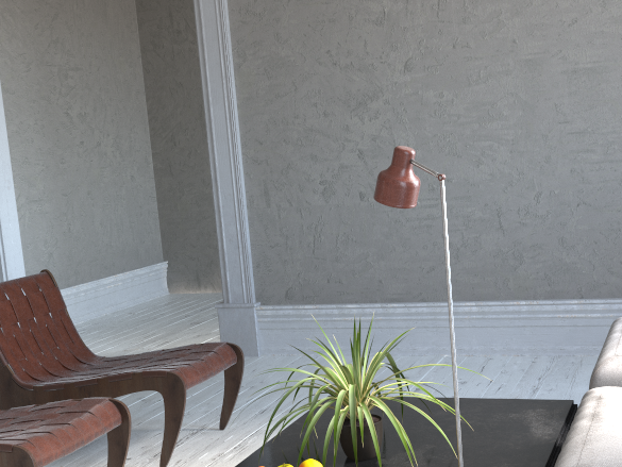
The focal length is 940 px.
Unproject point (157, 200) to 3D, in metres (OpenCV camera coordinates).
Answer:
(-1.34, -0.28, 8.27)

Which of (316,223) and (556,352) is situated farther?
(316,223)

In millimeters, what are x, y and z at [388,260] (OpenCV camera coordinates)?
(418, 144, 5063)

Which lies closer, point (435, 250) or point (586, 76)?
point (586, 76)

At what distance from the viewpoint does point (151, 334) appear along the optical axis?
6.38m

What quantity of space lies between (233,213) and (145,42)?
3.32 metres

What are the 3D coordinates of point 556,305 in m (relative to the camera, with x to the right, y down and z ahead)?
(1.24, 0.36, 4.71)

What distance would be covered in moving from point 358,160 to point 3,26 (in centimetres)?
299

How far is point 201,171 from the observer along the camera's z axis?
8078mm

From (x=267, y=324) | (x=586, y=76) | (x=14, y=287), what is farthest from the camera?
(x=267, y=324)

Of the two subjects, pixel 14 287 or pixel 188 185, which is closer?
pixel 14 287

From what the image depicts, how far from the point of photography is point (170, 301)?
7.84m

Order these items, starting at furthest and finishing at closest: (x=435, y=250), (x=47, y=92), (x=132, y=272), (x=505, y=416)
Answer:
(x=132, y=272)
(x=47, y=92)
(x=435, y=250)
(x=505, y=416)

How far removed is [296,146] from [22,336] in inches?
76.3

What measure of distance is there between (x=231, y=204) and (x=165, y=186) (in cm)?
300

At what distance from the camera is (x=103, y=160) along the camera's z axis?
24.9ft

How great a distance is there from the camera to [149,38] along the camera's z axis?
8120 millimetres

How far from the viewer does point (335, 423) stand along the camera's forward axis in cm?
226

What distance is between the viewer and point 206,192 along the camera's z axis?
8.08 m

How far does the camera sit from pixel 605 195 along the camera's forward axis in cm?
461

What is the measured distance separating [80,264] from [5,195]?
4.13 ft

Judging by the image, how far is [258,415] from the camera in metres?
4.13

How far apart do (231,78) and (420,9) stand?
111 centimetres
